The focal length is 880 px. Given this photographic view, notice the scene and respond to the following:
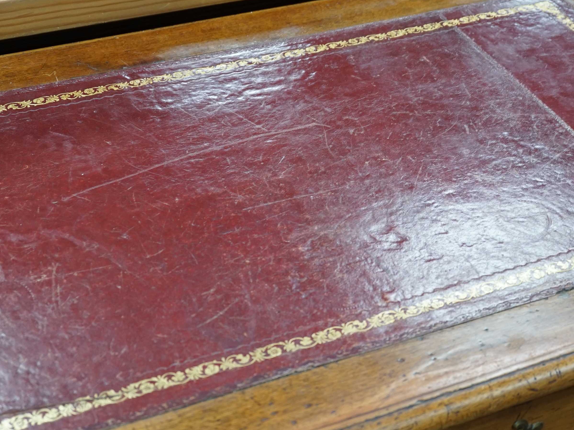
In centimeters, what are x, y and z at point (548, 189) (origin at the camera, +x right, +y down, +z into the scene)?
(33, -3, 109)

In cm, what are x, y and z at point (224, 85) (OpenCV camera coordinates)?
(-9, -19, 128)

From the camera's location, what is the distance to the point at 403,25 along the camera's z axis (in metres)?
1.41

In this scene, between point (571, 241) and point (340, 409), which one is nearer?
point (340, 409)

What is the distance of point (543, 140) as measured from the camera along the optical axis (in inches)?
46.1

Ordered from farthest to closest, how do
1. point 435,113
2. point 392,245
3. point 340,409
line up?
point 435,113 → point 392,245 → point 340,409

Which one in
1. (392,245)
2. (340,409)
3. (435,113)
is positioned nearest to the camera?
(340,409)

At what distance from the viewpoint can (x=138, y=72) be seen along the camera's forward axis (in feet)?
4.27

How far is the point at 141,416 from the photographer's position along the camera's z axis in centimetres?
85

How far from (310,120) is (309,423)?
495 millimetres

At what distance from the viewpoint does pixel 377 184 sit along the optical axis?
1.11 m

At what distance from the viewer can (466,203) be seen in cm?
108

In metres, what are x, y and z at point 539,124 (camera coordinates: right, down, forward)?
(0.35, -0.12, 1.20)

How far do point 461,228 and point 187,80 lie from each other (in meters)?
0.48

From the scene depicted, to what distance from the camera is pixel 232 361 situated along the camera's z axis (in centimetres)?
90

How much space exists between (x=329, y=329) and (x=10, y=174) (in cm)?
47

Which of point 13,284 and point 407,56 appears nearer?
point 13,284

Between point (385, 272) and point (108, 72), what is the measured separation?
0.56m

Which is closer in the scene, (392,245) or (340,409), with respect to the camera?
(340,409)

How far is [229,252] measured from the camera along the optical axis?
1014mm

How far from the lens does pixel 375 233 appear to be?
104 centimetres

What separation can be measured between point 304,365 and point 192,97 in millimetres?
502

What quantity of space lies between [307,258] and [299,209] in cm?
9
